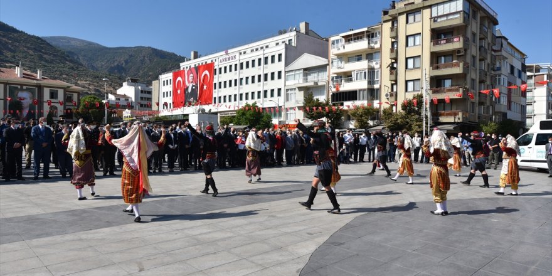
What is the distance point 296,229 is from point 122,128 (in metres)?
10.8

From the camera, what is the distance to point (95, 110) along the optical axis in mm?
78000

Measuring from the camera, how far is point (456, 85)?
138 ft

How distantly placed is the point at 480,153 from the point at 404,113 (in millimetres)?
29091

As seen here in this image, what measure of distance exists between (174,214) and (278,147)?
1247 centimetres

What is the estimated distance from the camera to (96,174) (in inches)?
583

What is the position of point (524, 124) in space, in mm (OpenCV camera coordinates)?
(40519, -2197, 62156)

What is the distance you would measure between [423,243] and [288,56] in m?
57.4

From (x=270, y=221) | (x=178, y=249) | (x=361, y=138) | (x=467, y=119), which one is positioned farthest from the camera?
(x=467, y=119)

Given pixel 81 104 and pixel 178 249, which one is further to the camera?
pixel 81 104

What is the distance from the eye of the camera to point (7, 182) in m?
12.2

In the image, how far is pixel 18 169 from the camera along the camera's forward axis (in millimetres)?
12578

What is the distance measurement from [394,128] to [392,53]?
9.98m

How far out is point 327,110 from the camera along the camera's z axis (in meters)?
45.2

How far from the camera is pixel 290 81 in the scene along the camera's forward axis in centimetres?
5984

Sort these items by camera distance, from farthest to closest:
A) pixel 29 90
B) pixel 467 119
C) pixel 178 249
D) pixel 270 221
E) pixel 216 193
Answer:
1. pixel 29 90
2. pixel 467 119
3. pixel 216 193
4. pixel 270 221
5. pixel 178 249

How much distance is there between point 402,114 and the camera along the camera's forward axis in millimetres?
40375

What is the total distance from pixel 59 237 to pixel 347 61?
48494mm

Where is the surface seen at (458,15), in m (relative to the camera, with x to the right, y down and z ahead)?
(19.39, -13.05, 40.59)

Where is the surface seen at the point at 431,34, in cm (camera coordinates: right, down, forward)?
(1729, -1144, 4231)

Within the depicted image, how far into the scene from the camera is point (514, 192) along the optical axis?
10.9m

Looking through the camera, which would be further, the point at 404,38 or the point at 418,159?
the point at 404,38

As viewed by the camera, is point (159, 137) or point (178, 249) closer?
point (178, 249)
